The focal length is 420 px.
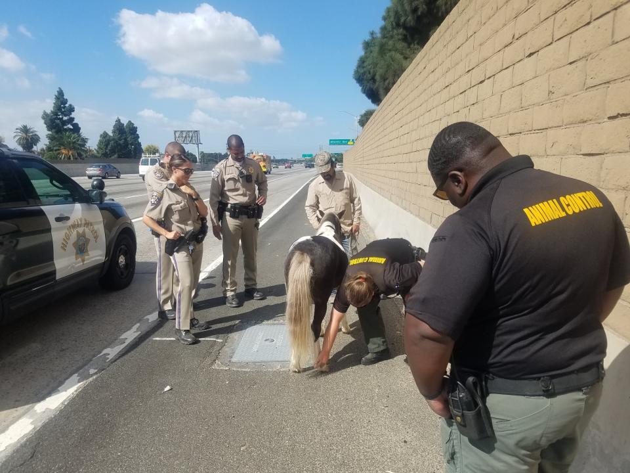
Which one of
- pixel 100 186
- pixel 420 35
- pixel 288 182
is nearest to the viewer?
pixel 100 186

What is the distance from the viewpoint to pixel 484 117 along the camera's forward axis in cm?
427

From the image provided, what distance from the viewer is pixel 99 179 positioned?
6.06m

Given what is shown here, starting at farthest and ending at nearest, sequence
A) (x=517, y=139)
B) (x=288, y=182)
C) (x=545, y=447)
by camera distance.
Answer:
(x=288, y=182), (x=517, y=139), (x=545, y=447)

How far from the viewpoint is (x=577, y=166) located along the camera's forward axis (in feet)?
8.73

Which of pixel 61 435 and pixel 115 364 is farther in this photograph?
pixel 115 364

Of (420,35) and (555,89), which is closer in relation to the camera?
(555,89)

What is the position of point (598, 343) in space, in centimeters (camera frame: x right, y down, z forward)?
(96, 36, 144)

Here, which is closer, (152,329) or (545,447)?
(545,447)

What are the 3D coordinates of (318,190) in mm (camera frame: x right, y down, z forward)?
(51, -658, 6035)

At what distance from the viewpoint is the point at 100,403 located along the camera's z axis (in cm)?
332

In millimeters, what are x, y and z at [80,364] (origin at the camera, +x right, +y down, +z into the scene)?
(-2195, 1201, 3969)

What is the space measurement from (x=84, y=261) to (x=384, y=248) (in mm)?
3723

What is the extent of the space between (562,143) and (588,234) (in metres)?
1.77

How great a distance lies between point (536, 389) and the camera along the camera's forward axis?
54.5 inches

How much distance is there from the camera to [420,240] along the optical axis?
614 centimetres

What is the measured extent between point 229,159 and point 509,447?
5.00m

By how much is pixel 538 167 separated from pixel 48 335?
5.08 metres

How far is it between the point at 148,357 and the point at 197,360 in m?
0.50

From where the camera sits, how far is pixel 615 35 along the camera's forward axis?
2344 millimetres

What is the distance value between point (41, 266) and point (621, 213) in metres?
4.87

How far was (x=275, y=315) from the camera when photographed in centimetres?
527

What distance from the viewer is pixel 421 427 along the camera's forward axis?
303cm
